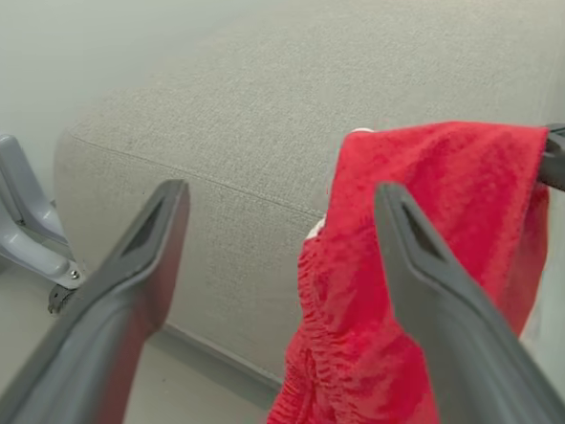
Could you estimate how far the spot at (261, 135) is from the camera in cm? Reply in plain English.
Estimated at 46 centimetres.
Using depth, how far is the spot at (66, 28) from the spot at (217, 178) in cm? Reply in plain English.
Just about 54 centimetres.
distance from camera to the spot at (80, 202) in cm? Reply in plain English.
The depth is 55 centimetres.
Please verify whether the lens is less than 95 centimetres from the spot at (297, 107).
yes
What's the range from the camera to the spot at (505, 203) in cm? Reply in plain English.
14 centimetres from the camera.
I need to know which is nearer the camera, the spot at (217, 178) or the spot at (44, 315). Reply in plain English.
Going with the spot at (217, 178).
